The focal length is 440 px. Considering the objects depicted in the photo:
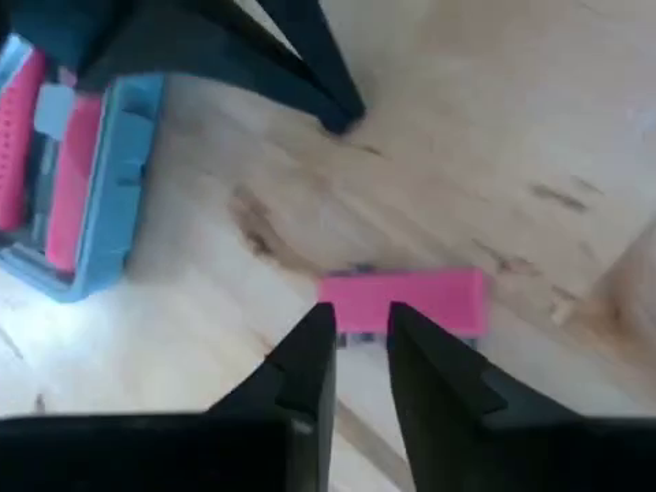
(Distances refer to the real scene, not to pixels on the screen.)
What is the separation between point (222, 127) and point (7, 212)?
0.371 feet

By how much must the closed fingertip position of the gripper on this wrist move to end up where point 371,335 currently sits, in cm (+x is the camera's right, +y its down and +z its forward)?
(0.3, 1.0, 3.3)

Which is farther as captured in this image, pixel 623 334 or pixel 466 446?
pixel 623 334

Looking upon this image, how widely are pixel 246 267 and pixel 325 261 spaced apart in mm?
34

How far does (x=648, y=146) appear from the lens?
10.9 centimetres

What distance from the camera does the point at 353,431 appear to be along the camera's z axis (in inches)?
5.79

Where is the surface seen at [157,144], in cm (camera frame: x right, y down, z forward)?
(-7.2, -4.3, 18.7)

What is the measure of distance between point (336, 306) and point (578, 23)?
0.103 meters

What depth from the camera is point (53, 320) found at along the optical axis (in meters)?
0.224

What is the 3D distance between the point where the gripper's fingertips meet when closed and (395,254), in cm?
3.6

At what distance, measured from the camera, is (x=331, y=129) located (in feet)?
0.460

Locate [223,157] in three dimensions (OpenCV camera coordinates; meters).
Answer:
(-0.040, -0.034, 0.171)

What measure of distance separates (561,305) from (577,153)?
4.0cm

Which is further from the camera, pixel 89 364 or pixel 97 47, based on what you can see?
pixel 89 364

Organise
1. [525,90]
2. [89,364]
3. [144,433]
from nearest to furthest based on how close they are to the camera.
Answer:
[144,433] < [525,90] < [89,364]

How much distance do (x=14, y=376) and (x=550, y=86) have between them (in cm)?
28.8

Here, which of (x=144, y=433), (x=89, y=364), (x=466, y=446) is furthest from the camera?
(x=89, y=364)

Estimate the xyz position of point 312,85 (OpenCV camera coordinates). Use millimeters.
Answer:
(-4, -44, 122)

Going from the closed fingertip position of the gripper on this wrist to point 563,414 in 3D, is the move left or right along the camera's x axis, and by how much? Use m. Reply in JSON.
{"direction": "right", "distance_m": 0.020}

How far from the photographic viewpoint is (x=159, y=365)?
18.9cm

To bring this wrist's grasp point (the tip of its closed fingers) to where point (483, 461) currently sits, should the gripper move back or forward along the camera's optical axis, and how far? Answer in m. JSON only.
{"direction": "back", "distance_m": 0.048}

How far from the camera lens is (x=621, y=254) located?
112 millimetres

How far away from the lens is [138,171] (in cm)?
17.7

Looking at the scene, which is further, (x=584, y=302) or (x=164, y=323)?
(x=164, y=323)

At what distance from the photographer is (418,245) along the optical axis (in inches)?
5.37

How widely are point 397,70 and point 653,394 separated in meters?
0.114

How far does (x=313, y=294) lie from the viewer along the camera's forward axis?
0.153m
